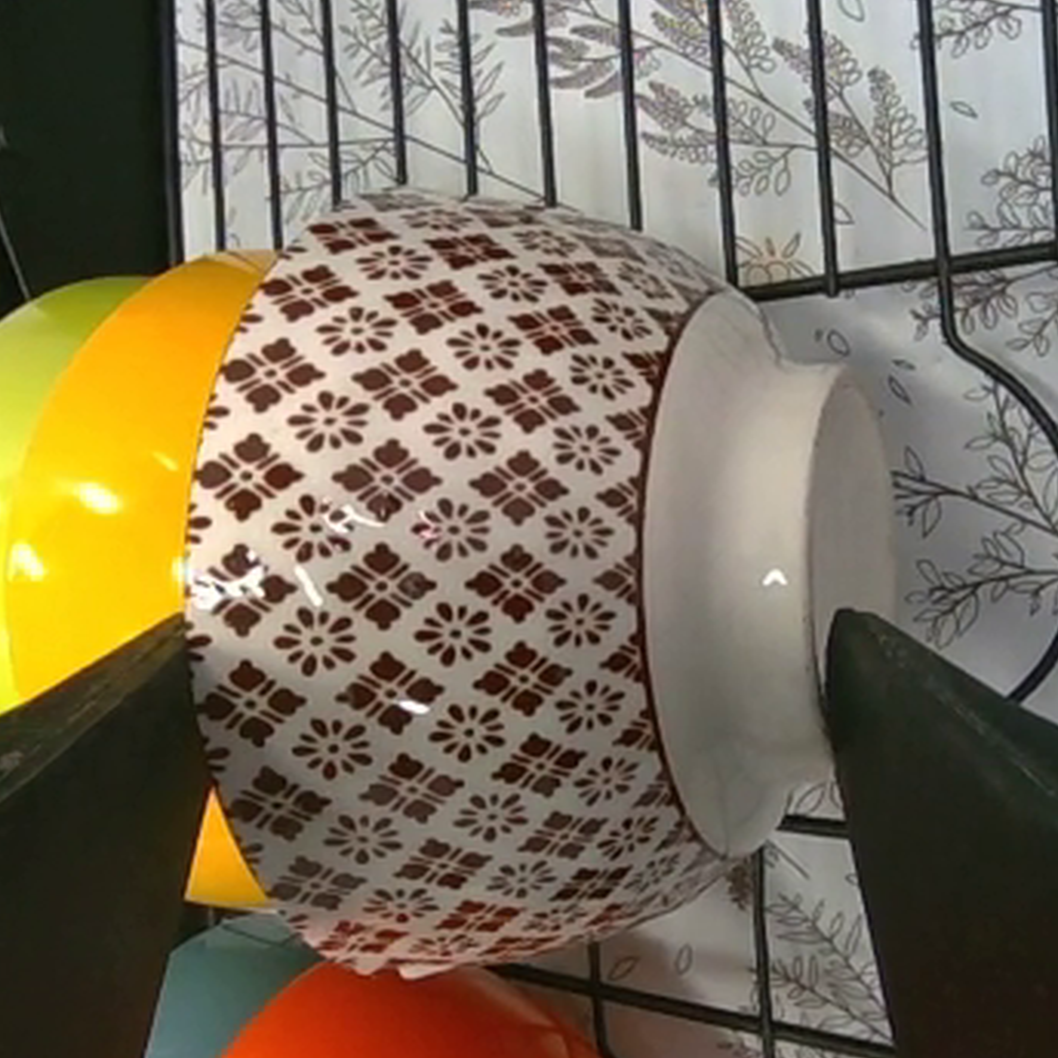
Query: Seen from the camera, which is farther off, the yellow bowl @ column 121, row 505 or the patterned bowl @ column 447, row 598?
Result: yellow bowl
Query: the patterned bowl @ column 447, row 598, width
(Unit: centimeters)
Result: 7.2
